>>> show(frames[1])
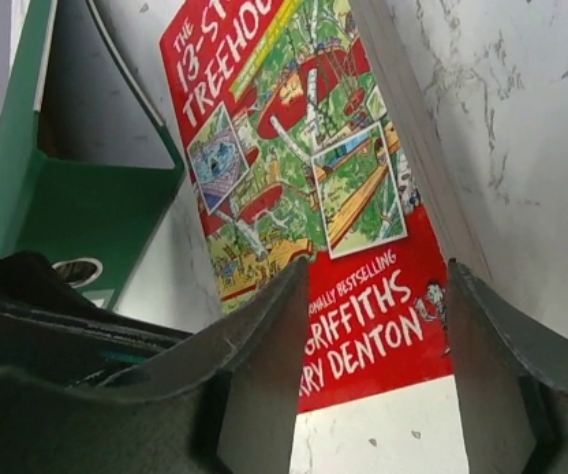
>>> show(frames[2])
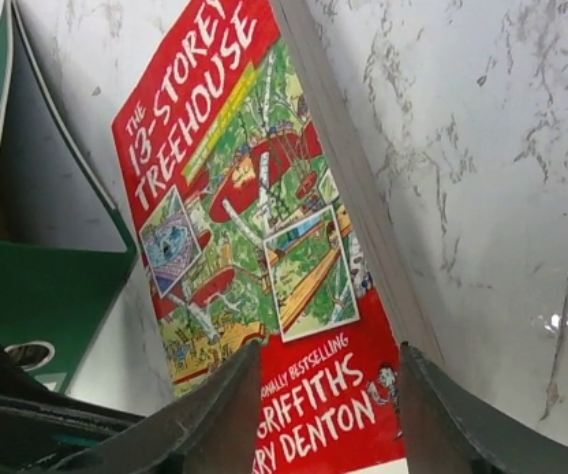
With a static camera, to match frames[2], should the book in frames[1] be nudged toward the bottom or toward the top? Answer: toward the bottom
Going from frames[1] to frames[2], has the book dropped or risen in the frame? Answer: dropped
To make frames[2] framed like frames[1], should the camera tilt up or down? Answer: down
